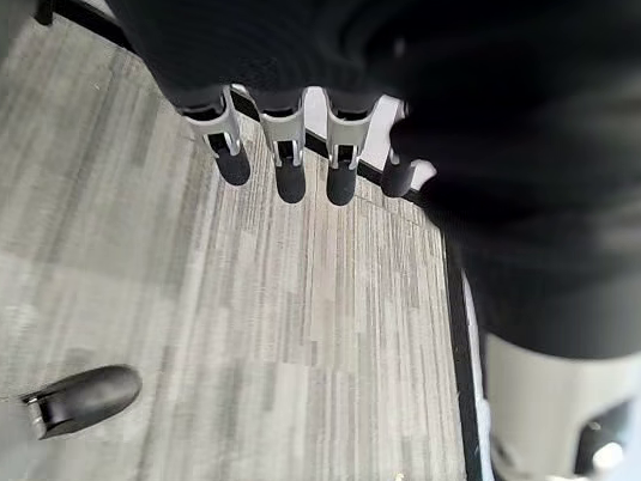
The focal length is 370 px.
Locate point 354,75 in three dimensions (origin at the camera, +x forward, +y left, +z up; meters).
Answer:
(0.081, -0.007, 0.035)

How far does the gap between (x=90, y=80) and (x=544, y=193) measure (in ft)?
2.385

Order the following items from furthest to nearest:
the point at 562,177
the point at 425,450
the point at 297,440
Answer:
the point at 425,450 → the point at 297,440 → the point at 562,177

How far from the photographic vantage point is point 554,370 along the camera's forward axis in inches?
3.07

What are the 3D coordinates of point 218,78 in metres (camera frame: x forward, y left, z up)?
(0.090, 0.024, 0.038)

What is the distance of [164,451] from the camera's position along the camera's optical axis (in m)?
0.536

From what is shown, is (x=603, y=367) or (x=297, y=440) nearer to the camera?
(x=603, y=367)

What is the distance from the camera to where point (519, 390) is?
0.085m

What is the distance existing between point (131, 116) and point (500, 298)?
2.284ft

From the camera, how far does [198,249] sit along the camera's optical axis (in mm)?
647

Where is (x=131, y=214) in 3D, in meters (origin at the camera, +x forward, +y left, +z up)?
(0.595, 0.298, 0.040)

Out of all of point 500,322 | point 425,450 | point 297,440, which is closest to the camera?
point 500,322

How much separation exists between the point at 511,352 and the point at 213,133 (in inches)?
4.78

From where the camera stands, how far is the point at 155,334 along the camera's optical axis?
1.867 ft

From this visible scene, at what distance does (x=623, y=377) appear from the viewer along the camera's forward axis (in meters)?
0.072

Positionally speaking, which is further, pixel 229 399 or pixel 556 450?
pixel 229 399

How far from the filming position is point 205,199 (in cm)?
68.0

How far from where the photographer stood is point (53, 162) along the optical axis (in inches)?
21.70

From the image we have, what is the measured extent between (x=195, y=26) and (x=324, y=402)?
737mm

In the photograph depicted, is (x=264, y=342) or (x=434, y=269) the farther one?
(x=434, y=269)

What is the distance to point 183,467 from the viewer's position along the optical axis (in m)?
0.546

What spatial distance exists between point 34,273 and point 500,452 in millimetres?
587

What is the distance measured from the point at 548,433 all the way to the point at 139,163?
2.191ft
